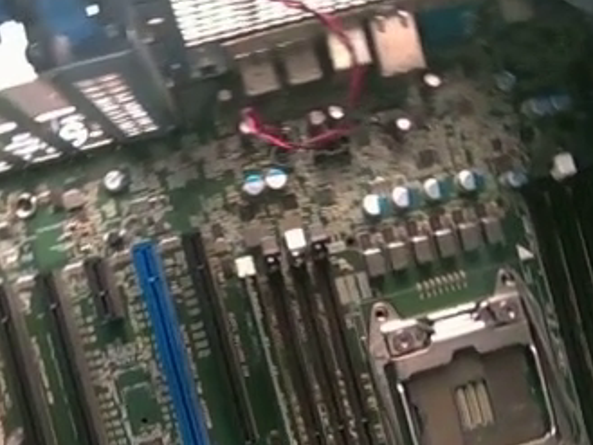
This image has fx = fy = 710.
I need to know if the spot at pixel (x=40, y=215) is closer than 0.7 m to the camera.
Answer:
Yes.
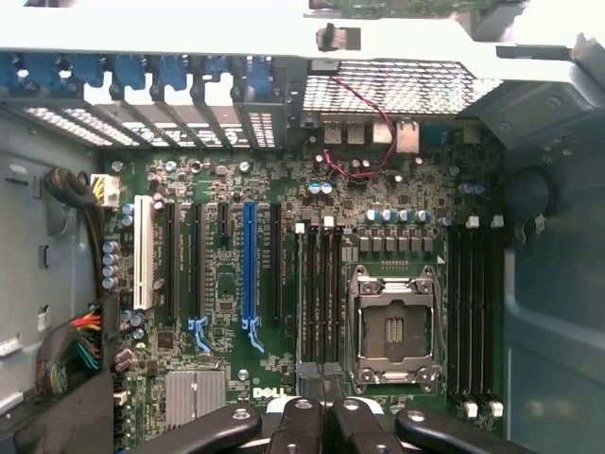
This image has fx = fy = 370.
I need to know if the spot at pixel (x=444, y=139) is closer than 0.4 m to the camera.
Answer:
Yes.
